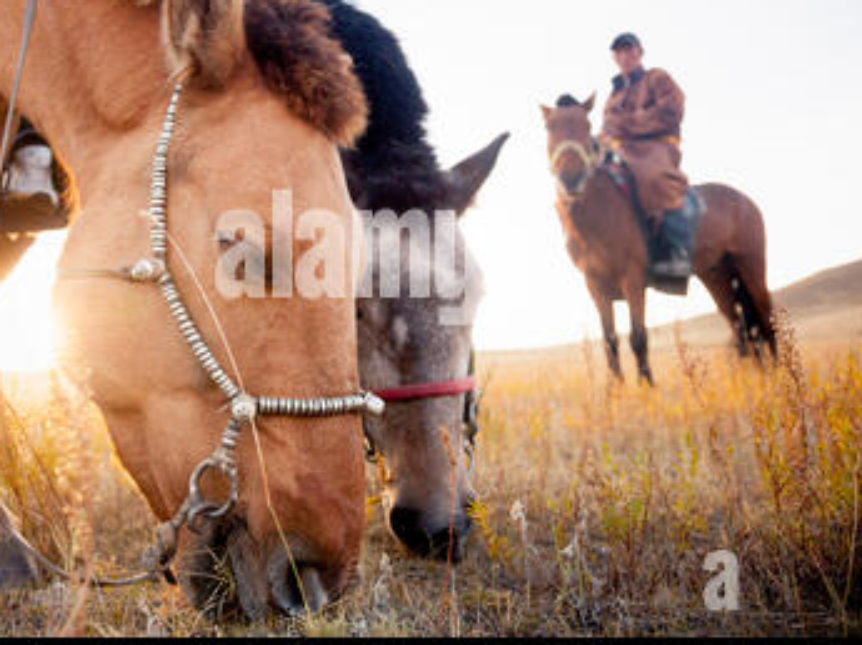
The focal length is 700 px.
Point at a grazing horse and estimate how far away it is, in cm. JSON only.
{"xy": [406, 318], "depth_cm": 112.5}
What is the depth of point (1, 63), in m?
0.97
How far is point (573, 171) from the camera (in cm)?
323.8
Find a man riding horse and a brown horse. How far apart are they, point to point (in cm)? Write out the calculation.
Man riding horse: at (653, 158), depth ≈ 342.8 cm
Brown horse: at (628, 246), depth ≈ 331.7 cm
Gap in the image plane ≈ 46.7 cm
Depth gap = 342.8 − 331.7 = 11.1 cm
Total distance = √(gap in the image plane² + depth gap²) = √(46.7² + 11.1²) = 48.0 cm
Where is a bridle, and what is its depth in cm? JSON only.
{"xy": [186, 328], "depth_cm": 76.9}
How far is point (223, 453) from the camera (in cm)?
73.0
